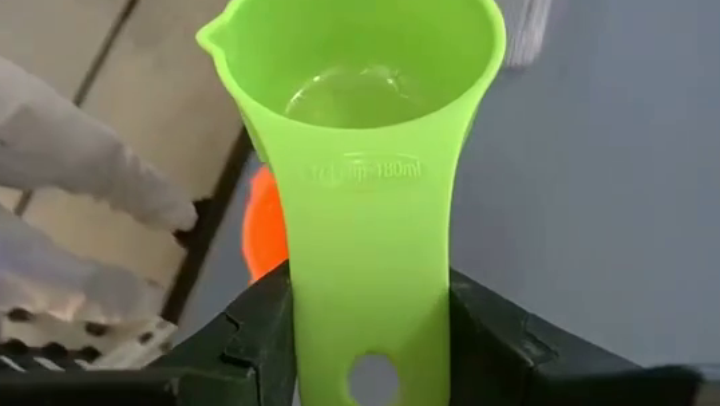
Relative to the camera, point (x=640, y=236) sits at a depth of 22.2 cm.
The range from the camera to point (x=691, y=148) is 22.8 cm.
A string stretched from point (x=501, y=190) to point (x=355, y=73) would measure 15.0 cm.
From the viewpoint of this photo, point (x=355, y=73) is 13.0 cm away.
Looking through the camera, the green cup near (x=360, y=90) is about 13.0 cm away.
From where the picture was taken, point (x=141, y=362) is about 27.5 cm away.
In camera coordinates, point (x=357, y=79) has a depth of 13.0 cm.
Measured from the camera, point (x=261, y=54) is 11.6 cm away.
